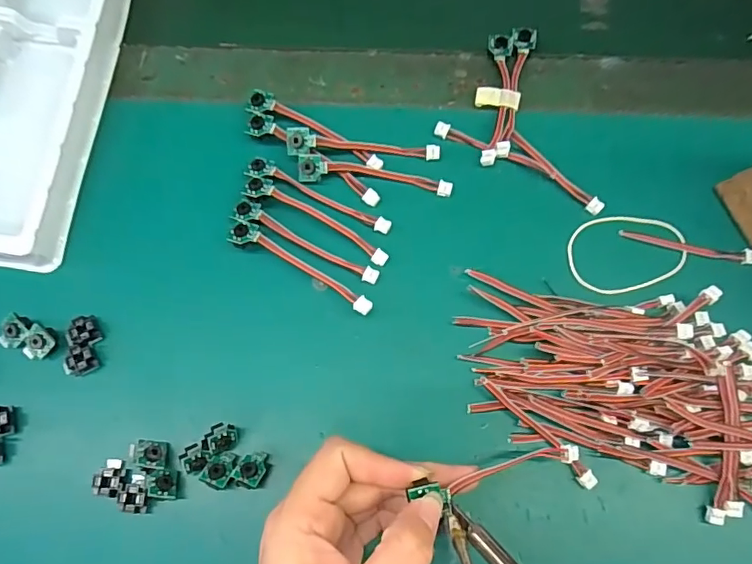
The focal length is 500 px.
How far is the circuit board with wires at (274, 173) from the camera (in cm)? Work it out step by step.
Endpoints: (249, 164), (391, 227)
True size: about 8.9 cm
Apparent size = sqrt((391 - 249)^2 + (227 - 164)^2) = 155 px
Depth = focal length * true size / apparent size = 500 * 8.9 / 155 = 28.7 cm
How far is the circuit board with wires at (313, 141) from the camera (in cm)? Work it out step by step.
Endpoints: (285, 141), (438, 146)
True size: about 9.0 cm
Apparent size = sqrt((438 - 285)^2 + (146 - 141)^2) = 153 px
Depth = focal length * true size / apparent size = 500 * 9.0 / 153 = 29.4 cm
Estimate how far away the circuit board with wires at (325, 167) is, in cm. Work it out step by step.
Endpoints: (297, 167), (451, 182)
True size: about 9.0 cm
Apparent size = sqrt((451 - 297)^2 + (182 - 167)^2) = 155 px
Depth = focal length * true size / apparent size = 500 * 9.0 / 155 = 29.0 cm
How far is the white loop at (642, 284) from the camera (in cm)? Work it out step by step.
Endpoints: (567, 264), (686, 244)
True size: about 6.8 cm
Apparent size = sqrt((686 - 567)^2 + (264 - 244)^2) = 121 px
Depth = focal length * true size / apparent size = 500 * 6.8 / 121 = 28.1 cm
